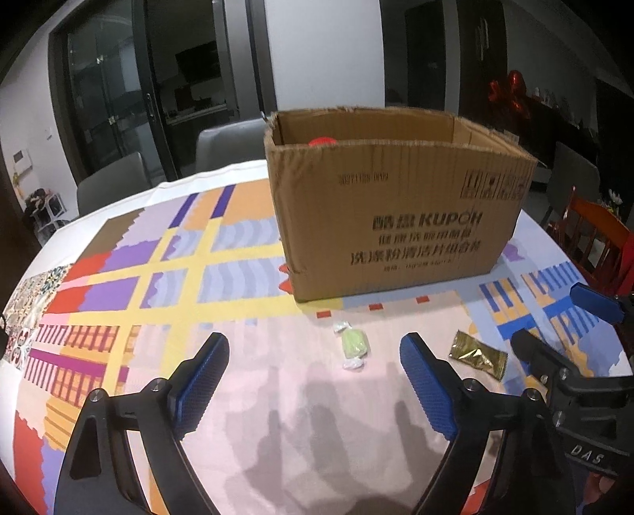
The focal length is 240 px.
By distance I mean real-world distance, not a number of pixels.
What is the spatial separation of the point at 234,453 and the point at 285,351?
3.83 inches

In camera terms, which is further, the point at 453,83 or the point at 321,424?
the point at 453,83

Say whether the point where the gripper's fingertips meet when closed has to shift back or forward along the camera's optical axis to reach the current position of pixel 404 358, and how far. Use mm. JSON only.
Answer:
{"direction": "back", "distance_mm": 24}

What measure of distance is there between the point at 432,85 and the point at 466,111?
0.664m

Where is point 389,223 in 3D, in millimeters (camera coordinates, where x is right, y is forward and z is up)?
(55, 171, 34)

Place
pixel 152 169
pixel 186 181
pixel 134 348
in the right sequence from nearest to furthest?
pixel 134 348
pixel 186 181
pixel 152 169

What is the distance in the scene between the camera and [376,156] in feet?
0.434

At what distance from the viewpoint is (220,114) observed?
2525mm

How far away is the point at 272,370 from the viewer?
186 mm

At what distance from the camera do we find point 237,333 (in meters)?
0.214

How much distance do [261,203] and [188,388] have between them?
0.360m

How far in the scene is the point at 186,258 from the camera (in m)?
0.302

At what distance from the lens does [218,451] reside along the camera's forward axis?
0.446 feet

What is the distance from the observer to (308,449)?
13.8 centimetres

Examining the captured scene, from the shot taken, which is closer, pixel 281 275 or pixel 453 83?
pixel 281 275

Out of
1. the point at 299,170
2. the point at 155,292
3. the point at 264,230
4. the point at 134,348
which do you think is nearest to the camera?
the point at 299,170

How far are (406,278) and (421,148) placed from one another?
12.8 centimetres

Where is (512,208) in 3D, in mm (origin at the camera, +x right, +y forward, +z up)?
(182, 164, 56)

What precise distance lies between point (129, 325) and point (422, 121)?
1.417 feet

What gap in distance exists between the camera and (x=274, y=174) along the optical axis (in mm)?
139

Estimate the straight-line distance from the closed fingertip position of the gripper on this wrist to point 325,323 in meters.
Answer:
0.087

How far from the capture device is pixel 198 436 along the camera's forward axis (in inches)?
5.63

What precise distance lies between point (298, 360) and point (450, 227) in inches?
6.58

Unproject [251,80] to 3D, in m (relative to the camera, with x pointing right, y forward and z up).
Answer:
(-0.349, 1.018, 1.046)

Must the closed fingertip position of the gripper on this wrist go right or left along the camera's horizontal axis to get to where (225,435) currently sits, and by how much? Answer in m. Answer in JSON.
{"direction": "left", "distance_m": 0.067}

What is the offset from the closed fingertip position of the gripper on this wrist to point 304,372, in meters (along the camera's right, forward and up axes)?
(-0.008, 0.053, -0.048)
